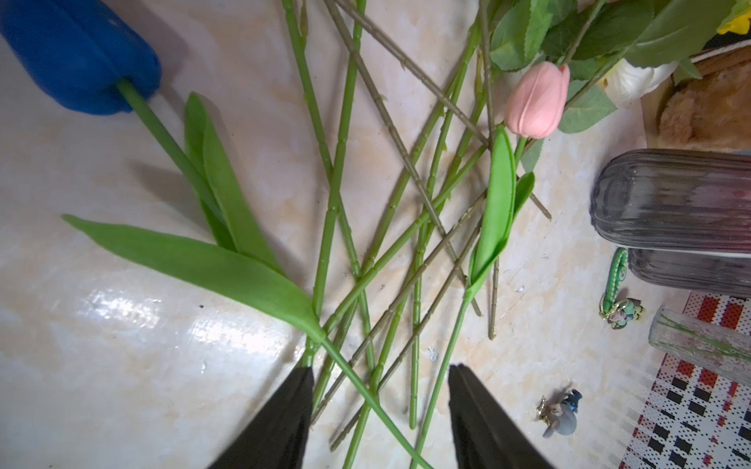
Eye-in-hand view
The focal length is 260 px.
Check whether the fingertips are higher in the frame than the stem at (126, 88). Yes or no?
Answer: No.
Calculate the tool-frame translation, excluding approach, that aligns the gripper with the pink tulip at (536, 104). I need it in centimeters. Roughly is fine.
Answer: Go 10cm to the right and 8cm up.
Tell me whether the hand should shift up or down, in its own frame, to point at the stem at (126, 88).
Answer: Move up.
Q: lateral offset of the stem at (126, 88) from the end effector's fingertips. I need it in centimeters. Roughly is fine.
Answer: Roughly 9cm to the left.
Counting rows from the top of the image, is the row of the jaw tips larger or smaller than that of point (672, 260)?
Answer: The row number is larger for the jaw tips.
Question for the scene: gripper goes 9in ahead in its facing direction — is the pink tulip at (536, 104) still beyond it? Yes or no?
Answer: no
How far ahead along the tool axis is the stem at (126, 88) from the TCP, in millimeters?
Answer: 44mm.
